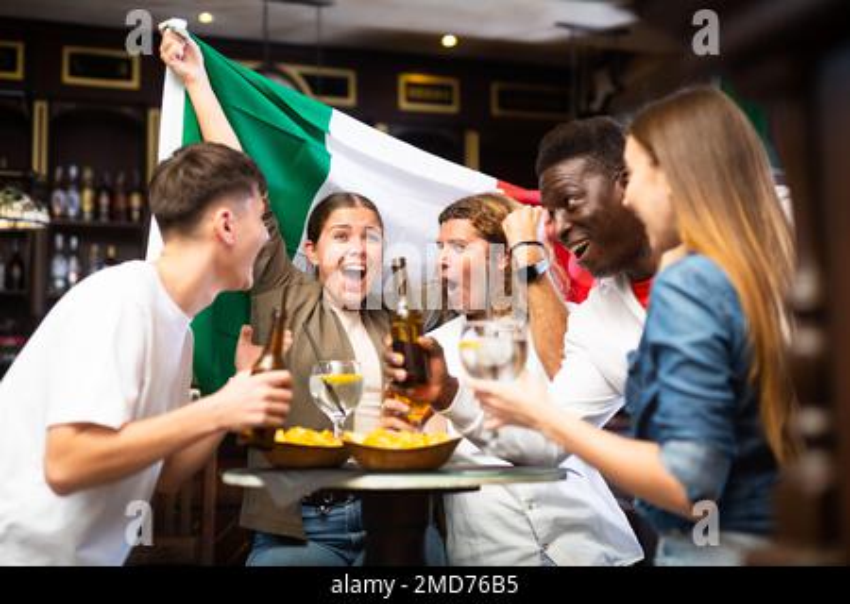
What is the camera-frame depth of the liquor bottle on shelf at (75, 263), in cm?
459.8
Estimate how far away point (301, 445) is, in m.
1.47
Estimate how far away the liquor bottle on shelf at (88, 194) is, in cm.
462.1
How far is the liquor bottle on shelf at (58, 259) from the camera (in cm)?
456.6
